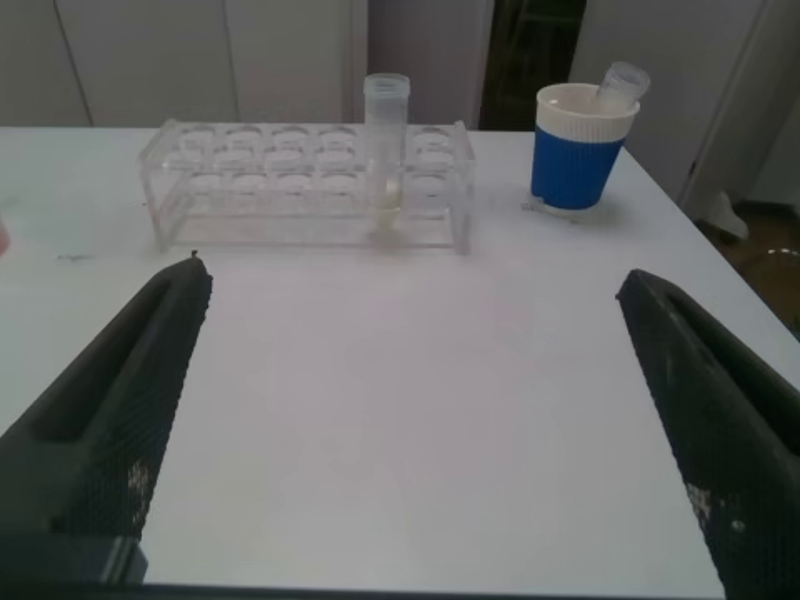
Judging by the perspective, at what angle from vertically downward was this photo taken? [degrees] 50°
